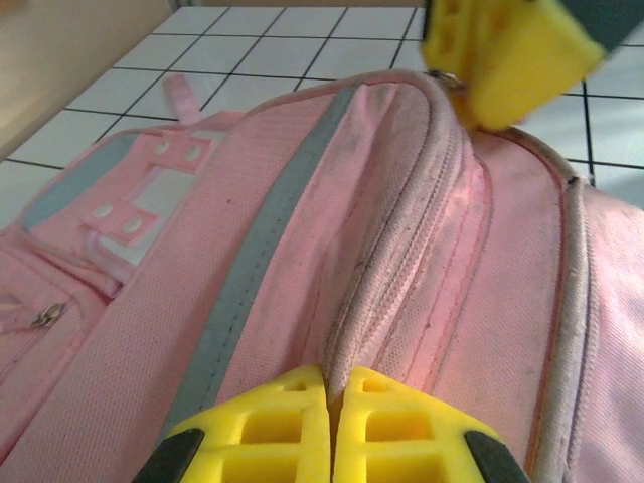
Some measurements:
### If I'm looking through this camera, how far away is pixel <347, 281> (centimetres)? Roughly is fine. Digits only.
9

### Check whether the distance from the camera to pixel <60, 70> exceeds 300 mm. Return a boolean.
True

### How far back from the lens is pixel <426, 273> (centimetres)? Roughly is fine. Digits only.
10

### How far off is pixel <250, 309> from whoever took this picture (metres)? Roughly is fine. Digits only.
0.12

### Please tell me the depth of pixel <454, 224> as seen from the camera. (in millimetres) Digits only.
116

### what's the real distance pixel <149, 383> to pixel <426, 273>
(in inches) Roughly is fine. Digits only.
4

